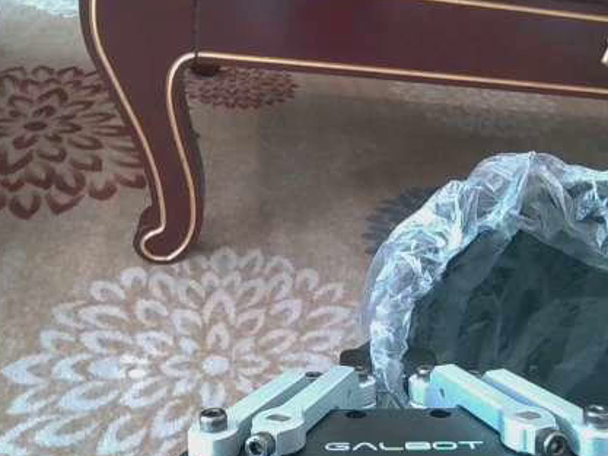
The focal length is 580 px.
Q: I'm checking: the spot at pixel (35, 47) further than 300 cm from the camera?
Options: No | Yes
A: No
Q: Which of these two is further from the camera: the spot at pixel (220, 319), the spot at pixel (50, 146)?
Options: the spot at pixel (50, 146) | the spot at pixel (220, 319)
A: the spot at pixel (50, 146)
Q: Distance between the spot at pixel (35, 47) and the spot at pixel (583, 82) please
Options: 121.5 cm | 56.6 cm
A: 121.5 cm
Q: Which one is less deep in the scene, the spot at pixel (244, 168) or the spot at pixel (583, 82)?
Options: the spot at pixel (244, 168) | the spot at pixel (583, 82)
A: the spot at pixel (583, 82)
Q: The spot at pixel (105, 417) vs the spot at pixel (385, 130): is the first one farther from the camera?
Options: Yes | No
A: No
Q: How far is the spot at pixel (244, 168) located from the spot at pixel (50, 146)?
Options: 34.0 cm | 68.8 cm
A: 34.0 cm
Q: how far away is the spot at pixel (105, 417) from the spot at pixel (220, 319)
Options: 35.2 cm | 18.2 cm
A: 18.2 cm
